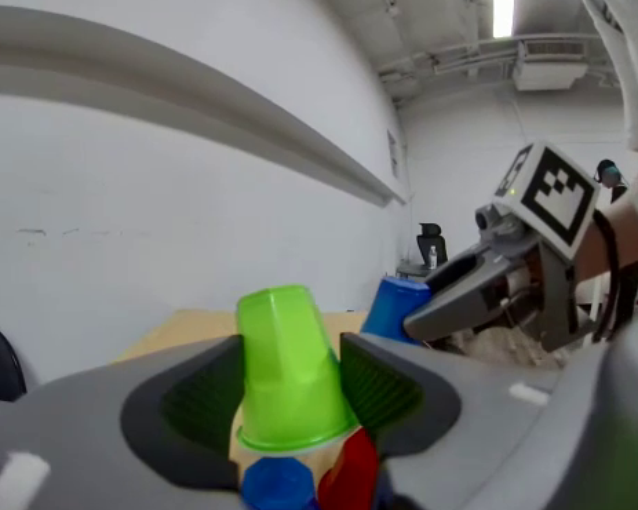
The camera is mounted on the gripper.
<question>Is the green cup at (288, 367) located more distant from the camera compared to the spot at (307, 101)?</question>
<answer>nope</answer>
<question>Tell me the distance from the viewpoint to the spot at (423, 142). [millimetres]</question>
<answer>2672 mm</answer>
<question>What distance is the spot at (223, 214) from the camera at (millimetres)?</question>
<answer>669 mm</answer>
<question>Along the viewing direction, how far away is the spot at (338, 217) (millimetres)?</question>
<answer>1392 mm</answer>
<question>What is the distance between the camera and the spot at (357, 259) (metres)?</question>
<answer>1.667 m</answer>
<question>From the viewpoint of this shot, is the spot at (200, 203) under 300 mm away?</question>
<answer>nope</answer>
